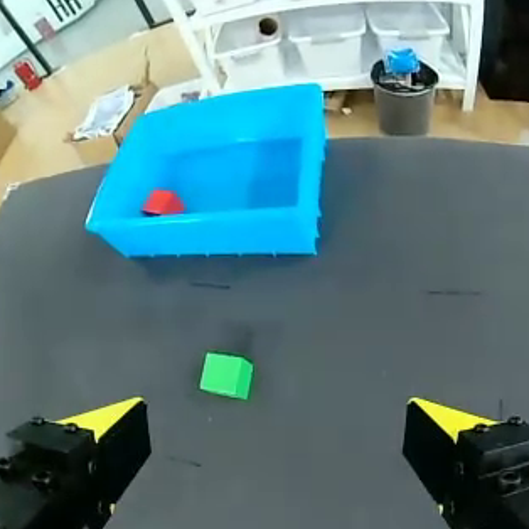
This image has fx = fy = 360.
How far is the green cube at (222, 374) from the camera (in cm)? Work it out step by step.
Actual size ≈ 3.9 cm
Edges: (202, 371), (252, 379)
Size in pixels = sqrt((252 - 202)^2 + (379 - 371)^2) = 51 px
Distance = focal length * actual size / size in pixels = 360 * 3.9 / 51 = 27.5 cm
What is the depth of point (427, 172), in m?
0.33
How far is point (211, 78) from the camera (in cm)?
137.9
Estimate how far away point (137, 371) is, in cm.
30.8
